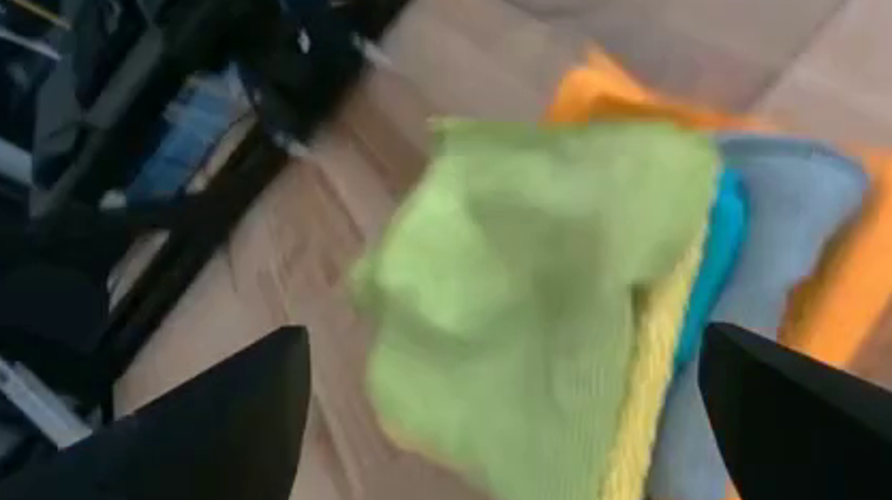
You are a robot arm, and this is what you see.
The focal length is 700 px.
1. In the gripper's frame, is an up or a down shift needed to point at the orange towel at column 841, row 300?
Down.
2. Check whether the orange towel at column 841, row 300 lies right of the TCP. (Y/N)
Y.
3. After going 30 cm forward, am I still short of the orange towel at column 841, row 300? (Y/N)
N.
